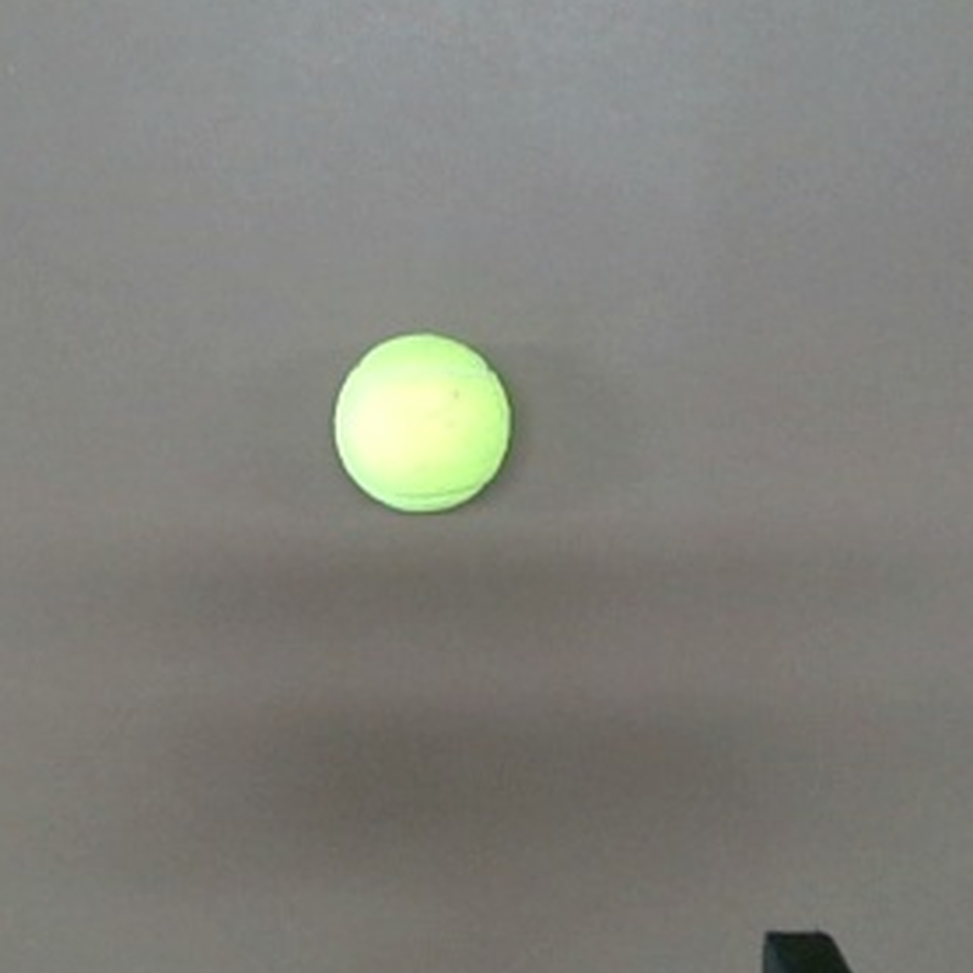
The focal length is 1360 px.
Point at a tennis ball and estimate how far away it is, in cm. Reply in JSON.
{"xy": [421, 425], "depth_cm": 48.2}
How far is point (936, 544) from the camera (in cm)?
53.4
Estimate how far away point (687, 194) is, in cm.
51.6
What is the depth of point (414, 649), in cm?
55.1
